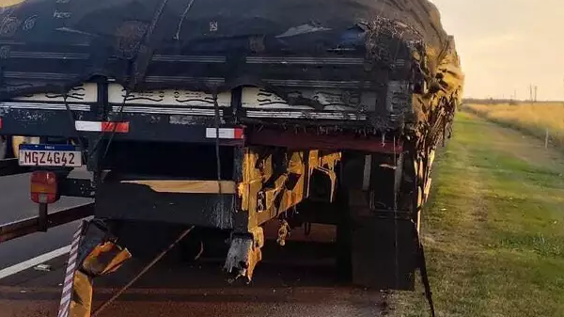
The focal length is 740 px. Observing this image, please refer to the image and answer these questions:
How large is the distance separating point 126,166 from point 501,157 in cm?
2032

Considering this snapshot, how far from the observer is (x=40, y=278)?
21.6ft

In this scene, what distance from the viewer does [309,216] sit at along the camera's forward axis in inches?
259

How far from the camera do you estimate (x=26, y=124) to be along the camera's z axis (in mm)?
4761

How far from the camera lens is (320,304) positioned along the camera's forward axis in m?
6.26

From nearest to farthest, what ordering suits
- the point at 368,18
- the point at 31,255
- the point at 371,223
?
the point at 368,18 < the point at 371,223 < the point at 31,255

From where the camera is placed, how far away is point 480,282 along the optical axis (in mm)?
6955

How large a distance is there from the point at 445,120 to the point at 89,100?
13.7ft

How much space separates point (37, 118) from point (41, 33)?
1.89 feet

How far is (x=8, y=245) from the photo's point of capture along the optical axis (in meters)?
7.82

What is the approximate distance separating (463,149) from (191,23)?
23.1 metres

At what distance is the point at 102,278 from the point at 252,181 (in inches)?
105

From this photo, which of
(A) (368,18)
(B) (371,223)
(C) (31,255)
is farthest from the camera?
(C) (31,255)

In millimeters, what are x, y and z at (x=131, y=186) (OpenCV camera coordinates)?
(-953, 178, 4633)

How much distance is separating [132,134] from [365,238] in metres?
2.51

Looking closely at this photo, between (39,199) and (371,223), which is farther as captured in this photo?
(371,223)

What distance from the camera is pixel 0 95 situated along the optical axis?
478cm

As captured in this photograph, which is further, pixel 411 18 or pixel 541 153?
pixel 541 153

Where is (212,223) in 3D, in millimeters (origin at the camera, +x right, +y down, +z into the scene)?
(-429, 402, 4572)

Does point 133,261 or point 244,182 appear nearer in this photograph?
point 244,182

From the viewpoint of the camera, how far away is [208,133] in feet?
14.8

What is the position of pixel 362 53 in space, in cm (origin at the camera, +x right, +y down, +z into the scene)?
(46, -60, 425)

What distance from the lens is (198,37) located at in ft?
15.0
